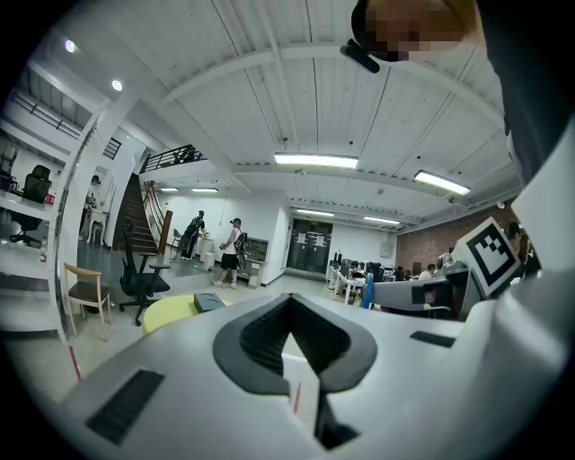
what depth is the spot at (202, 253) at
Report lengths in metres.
Close to 3.367 m.

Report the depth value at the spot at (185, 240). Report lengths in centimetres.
Close to 313.6 cm.

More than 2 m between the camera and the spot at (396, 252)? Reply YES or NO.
YES

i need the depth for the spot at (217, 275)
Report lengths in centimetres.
About 282.9 cm.

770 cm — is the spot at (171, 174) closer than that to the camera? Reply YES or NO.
YES

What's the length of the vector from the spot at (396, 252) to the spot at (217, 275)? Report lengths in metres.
Looks like 6.193 m.

